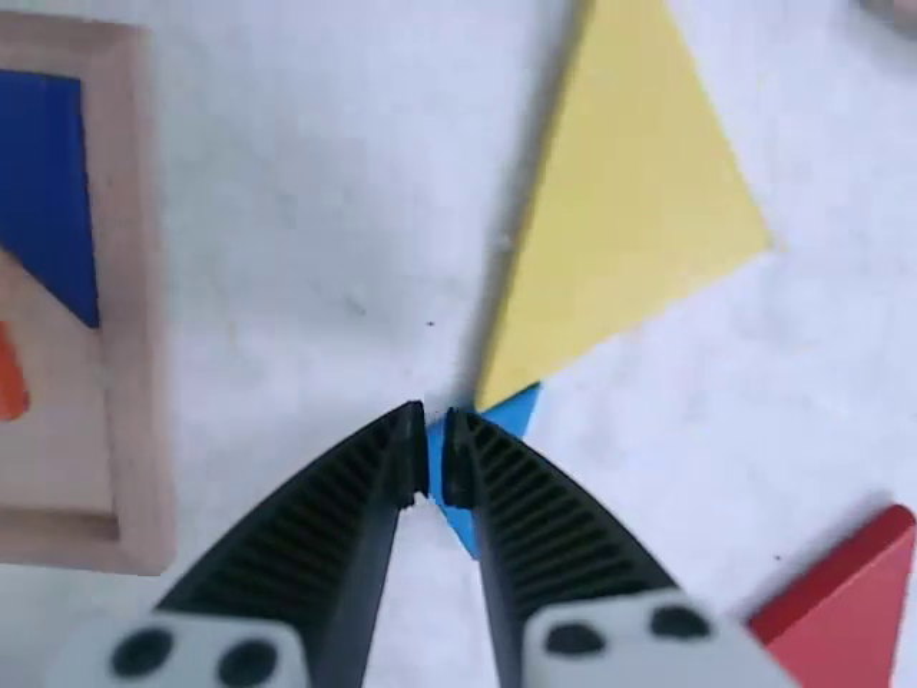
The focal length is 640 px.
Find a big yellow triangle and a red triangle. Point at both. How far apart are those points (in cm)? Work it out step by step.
Big yellow triangle: at (631, 215), depth ≈ 11.9 cm
Red triangle: at (846, 604), depth ≈ 14.7 cm
Offset in the image plane ≈ 10.0 cm
Depth offset = 14.7 - 11.9 = 2.8 cm
Distance = √(offset in the image plane² + depth offset²) = √(10.0² + 2.8²) = 10.4 cm
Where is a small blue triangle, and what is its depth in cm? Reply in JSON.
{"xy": [505, 410], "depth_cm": 13.5}
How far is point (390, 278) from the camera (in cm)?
13.2
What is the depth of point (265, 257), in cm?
13.2
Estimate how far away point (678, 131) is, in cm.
11.4
